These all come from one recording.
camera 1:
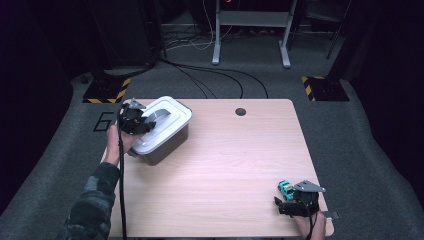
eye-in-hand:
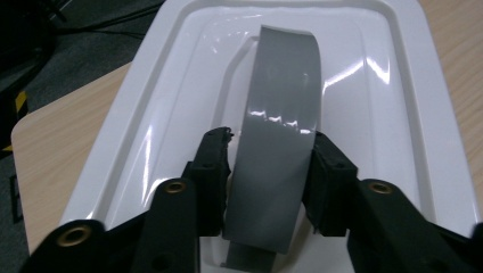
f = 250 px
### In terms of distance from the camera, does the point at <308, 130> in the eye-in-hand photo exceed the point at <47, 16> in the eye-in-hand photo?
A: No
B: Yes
A

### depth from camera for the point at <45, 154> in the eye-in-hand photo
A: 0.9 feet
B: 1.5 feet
A

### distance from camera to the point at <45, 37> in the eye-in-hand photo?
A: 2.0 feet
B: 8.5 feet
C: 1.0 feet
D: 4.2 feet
D

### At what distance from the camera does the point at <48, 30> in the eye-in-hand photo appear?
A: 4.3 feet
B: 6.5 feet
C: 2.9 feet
A

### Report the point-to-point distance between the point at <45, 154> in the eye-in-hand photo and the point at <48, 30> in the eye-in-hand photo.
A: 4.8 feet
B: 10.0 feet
A

